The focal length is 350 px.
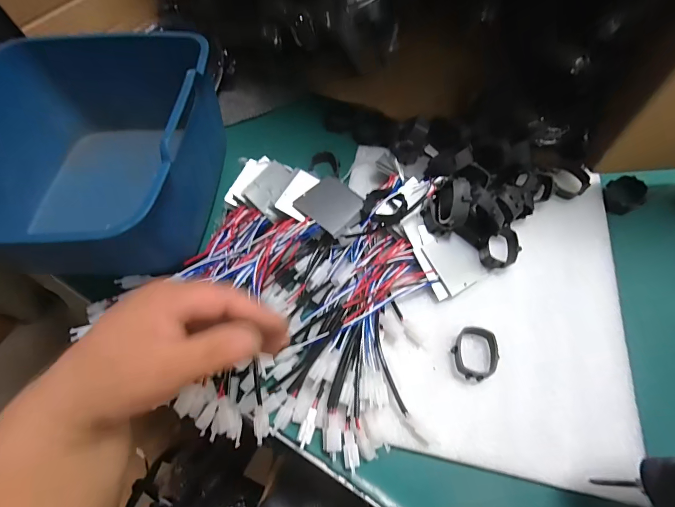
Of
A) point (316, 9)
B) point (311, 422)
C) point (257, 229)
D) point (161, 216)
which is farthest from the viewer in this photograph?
point (316, 9)

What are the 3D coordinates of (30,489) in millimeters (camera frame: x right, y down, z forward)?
(-178, 137, 202)

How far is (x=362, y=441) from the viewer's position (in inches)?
12.25

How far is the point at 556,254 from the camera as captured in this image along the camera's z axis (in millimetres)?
390

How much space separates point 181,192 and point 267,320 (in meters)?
0.219

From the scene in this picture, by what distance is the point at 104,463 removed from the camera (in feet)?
0.702

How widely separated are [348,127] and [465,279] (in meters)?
0.286

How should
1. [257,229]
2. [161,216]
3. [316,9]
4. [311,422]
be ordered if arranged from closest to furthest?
[311,422] → [161,216] → [257,229] → [316,9]

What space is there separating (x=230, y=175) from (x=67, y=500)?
39.0cm

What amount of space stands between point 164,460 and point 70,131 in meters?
0.896

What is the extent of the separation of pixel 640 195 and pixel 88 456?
58.2 cm

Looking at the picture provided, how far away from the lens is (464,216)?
35.6 cm

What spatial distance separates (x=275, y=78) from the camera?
0.533 meters

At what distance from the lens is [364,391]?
0.323 metres

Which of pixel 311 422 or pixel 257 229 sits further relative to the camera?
pixel 257 229

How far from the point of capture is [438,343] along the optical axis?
0.357 meters

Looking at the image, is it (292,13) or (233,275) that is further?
(292,13)

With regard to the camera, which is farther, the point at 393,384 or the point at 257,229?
the point at 257,229

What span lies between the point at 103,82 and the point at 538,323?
0.673 metres

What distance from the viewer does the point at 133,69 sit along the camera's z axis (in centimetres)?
54.4

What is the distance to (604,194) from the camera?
0.425 meters

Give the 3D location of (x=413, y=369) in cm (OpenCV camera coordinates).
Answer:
(7.5, 11.4, 34.4)

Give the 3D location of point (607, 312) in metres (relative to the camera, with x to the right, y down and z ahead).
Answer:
(0.275, 0.061, 0.356)
